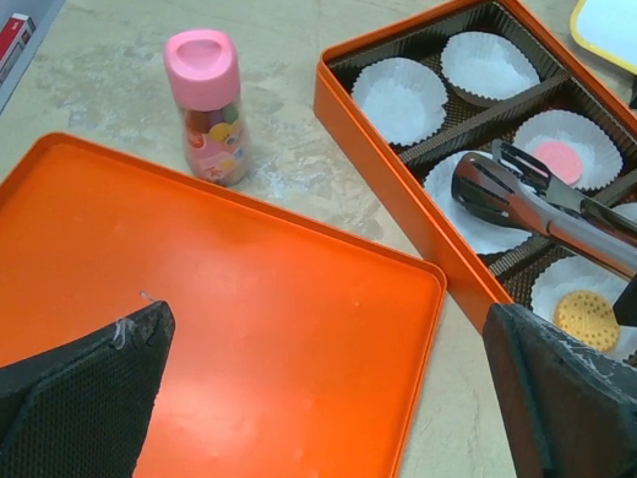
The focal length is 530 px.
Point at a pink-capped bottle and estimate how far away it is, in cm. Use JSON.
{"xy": [202, 72], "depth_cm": 30.1}
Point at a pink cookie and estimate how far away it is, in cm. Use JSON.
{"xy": [567, 164], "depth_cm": 44.3}
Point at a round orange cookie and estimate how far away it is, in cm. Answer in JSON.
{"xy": [586, 318], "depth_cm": 38.1}
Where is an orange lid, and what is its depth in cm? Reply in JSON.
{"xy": [102, 233], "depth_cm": 37.2}
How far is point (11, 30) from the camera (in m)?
0.455
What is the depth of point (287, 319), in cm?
36.3
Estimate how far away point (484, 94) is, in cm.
46.2
